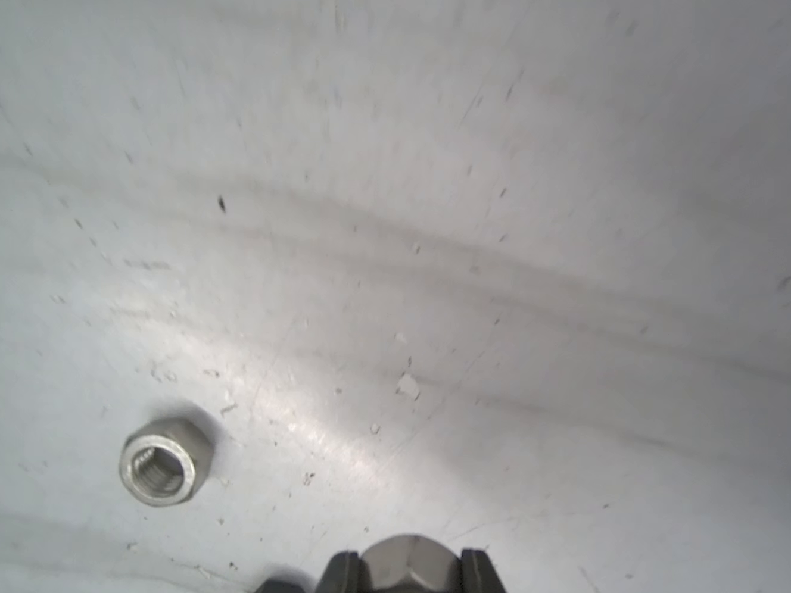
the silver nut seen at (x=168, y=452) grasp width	2.5 cm
